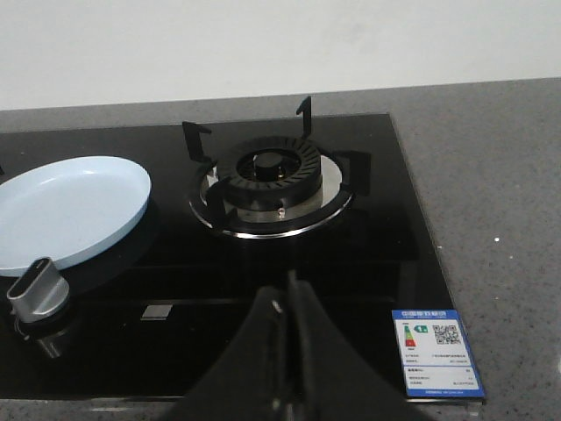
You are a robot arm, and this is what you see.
> Looking at the picture, what's the actual width of the blue energy label located at x=436, y=353 in inches?
1.8 in
> What depth does the camera see the blue energy label located at x=436, y=353 at in inches?
11.3 in
